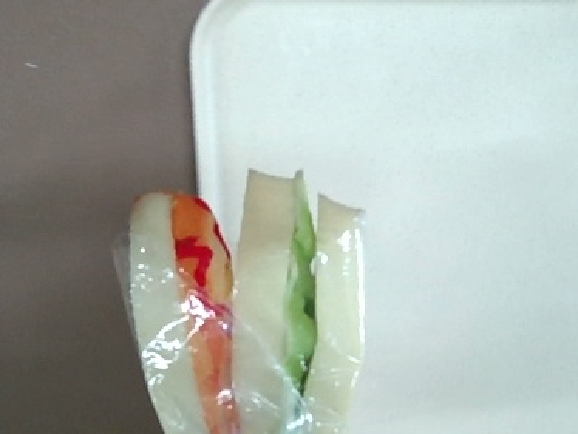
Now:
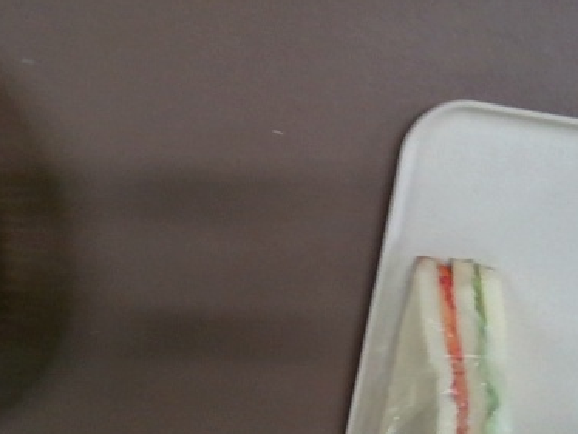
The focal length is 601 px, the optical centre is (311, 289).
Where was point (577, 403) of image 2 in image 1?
[479, 329]
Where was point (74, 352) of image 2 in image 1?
out of view
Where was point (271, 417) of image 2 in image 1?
[126, 425]
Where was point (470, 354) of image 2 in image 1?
[323, 297]
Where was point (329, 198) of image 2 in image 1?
[121, 139]
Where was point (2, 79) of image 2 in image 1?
out of view
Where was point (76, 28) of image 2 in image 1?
out of view
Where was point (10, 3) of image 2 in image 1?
out of view
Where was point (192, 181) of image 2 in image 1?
out of view
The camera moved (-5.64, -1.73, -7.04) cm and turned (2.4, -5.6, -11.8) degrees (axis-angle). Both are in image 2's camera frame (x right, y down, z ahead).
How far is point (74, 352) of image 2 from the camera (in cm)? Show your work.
Match in image 1: out of view, so can't triangulate
Estimated depth ≈ 39.9 cm
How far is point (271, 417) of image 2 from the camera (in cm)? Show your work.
Match in image 1: (126, 425)
Lens distortion: small
Without the rotation = (126, 425) rotated by (-2.4, 5.6, 11.8) degrees = (161, 413)
Disparity in x = 161 - 271 = -110 px
Pixels from centre = 161 - 311 = -150 px
Depth = (focal length × move right - pixels from centre × move ahead) / disparity = (601 × (-5.64) - (-150) × (-7.04)) / (-110) = (-3389.64 - 1056) / (-110) = -4445.64 / (-110) = 40.4 cm
